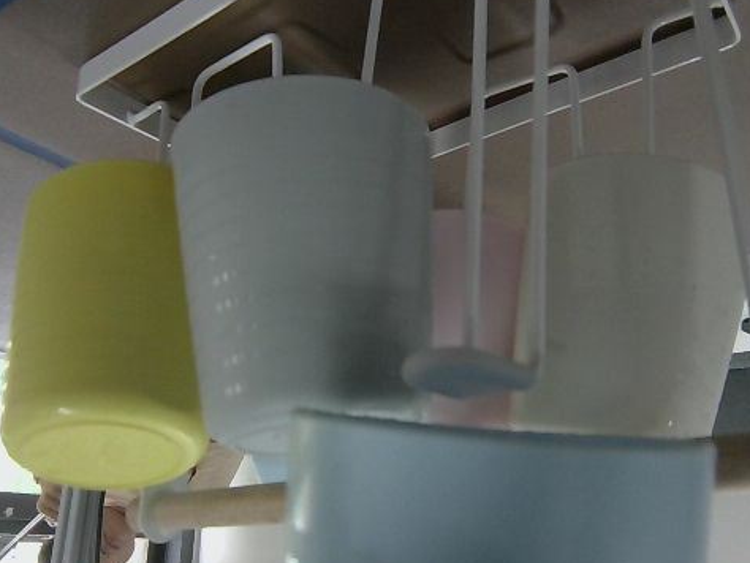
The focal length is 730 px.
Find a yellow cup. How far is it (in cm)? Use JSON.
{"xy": [102, 394], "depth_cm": 19.1}
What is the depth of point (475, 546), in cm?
10.6
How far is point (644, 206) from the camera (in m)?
0.21
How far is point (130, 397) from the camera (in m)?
0.19
